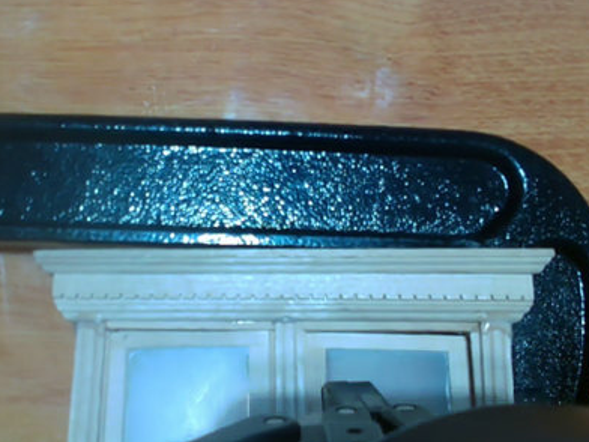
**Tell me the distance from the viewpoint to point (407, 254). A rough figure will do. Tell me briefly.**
Somewhere near 22 cm.

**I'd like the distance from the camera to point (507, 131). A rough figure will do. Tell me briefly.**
Approximately 26 cm.

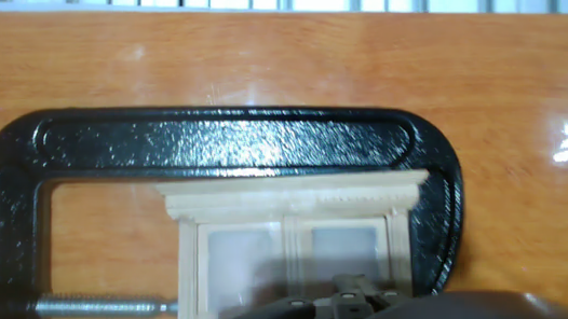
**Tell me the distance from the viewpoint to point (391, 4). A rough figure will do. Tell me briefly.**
Somewhere near 33 cm.

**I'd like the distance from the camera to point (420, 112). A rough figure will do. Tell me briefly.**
Approximately 33 cm.

